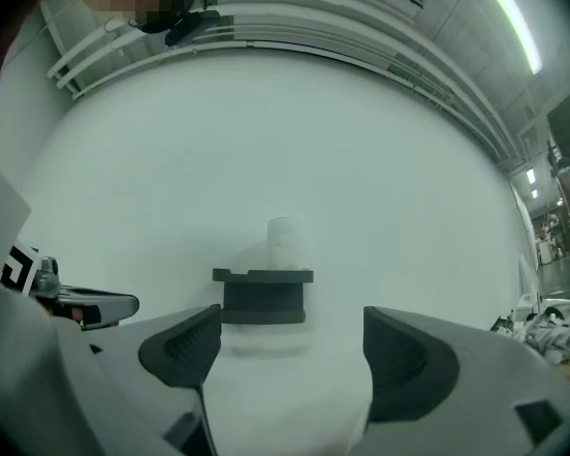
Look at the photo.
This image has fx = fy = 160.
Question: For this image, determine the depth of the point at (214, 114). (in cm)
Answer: Looks like 48.6 centimeters.

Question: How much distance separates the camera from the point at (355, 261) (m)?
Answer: 0.377 meters, roughly.

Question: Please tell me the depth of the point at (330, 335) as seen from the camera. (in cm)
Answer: That's 31.4 centimeters.

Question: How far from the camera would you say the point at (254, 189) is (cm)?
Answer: Maybe 40.0 centimeters.

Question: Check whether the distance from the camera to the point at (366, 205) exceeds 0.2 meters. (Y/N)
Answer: Y

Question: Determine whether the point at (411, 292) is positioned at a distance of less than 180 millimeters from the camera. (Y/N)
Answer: N

